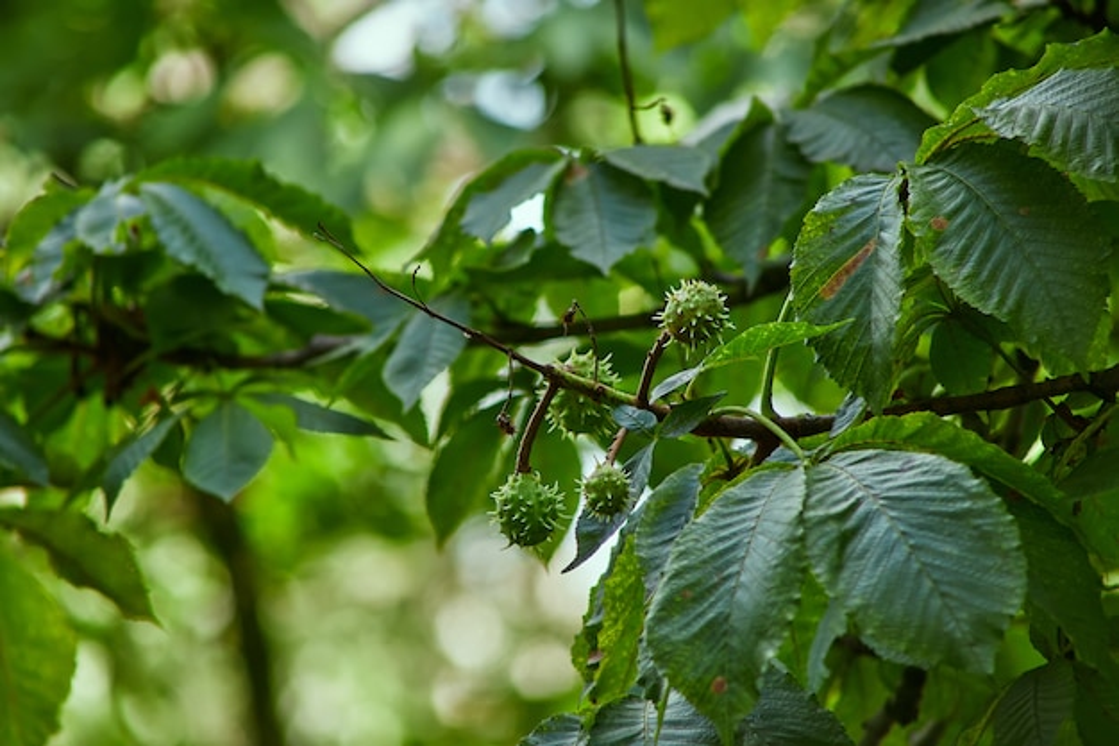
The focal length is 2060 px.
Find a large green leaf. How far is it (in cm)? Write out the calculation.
Pixel: (730, 593)
Opposite edges: (698, 707), (773, 467)
Size in pixels = √((773 - 698)² + (707 - 467)²) = 251 px
Physical size ≈ 12.3 cm
Distance = focal length × physical size / size in pixels = 2060 × 12.3 / 251 = 100.9 cm
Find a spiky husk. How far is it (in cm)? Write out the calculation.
Pixel: (580, 405)
Opposite edges: (572, 435), (592, 353)
Size in pixels = √((592 - 572)² + (435 - 353)²) = 84 px
Physical size ≈ 4.9 cm
Distance = focal length × physical size / size in pixels = 2060 × 4.9 / 84 = 120.2 cm
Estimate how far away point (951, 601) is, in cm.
97.2
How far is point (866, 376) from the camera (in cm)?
109.9
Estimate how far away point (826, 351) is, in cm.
111.3
